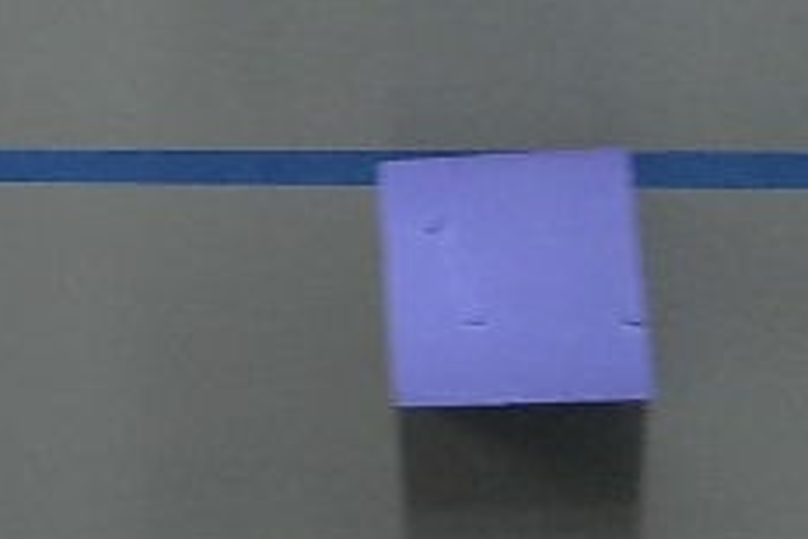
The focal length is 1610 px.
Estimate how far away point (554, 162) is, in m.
0.390
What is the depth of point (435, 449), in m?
0.444
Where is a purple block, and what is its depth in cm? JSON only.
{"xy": [508, 250], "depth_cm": 38.9}
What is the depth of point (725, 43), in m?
0.446
